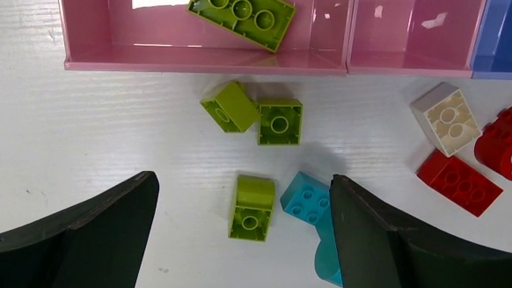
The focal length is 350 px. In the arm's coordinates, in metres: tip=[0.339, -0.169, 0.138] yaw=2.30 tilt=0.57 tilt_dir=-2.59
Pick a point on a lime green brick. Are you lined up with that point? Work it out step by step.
Lime green brick: pixel (229, 106)
Going straight down, the gripper lands at: (229, 123)
Gap right in the image ≈ 0.000 m
Gap up in the image ≈ 0.012 m
Image right, in the arm's axes = (cos(yaw), sin(yaw)) = (cos(2.30), sin(2.30)) = (-0.666, 0.746)
Image up, in the arm's axes = (-sin(yaw), cos(yaw)) = (-0.746, -0.666)
Move = gap right × image right + gap up × image up = 0.000 × (-0.666, 0.746) + 0.012 × (-0.746, -0.666) = (-0.009, -0.008) m
New position = tip + move = (0.339, -0.169) + (-0.009, -0.008) = (0.330, -0.177) m
Length of the move = √((-0.009)² + (-0.008)²) = 0.012 m
Lined up (within 0.02 m)? 0.012 < 0.02, so yes
